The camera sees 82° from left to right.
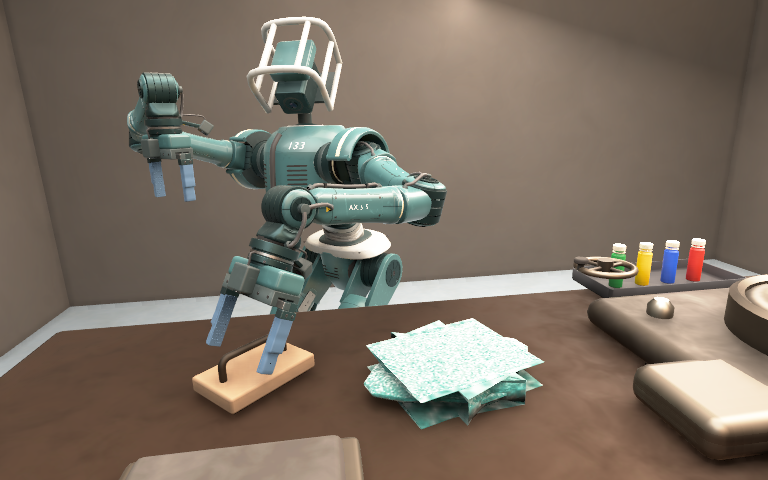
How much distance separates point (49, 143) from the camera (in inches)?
106.39

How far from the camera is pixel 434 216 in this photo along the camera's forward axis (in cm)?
82.7

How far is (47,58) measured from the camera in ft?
8.501

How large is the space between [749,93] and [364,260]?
3.444 m

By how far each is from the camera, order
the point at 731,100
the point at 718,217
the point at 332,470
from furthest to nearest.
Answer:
1. the point at 718,217
2. the point at 731,100
3. the point at 332,470

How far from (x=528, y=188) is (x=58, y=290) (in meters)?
3.224

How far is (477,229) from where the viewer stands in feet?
10.595

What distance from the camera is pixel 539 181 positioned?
10.513 feet

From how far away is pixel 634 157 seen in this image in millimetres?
3261

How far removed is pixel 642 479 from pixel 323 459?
0.314 metres

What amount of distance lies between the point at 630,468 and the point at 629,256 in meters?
3.439

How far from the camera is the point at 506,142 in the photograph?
309.9cm

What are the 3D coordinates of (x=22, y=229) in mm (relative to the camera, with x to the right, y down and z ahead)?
(-2069, -60, 2543)

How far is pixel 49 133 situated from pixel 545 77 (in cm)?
317.5

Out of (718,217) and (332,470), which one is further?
(718,217)

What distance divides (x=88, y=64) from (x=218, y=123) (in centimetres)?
78.5

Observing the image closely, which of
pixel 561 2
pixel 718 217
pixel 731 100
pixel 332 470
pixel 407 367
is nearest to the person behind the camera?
pixel 332 470

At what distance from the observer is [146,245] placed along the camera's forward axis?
9.617 feet

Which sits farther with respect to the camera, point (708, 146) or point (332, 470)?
point (708, 146)

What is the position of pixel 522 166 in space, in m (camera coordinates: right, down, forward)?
(0.984, -0.522, 3.158)

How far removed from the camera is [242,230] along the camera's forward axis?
9.825 ft

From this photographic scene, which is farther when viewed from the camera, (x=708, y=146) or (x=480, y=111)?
(x=708, y=146)

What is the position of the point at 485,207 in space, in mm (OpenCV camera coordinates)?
(730, -234, 3196)
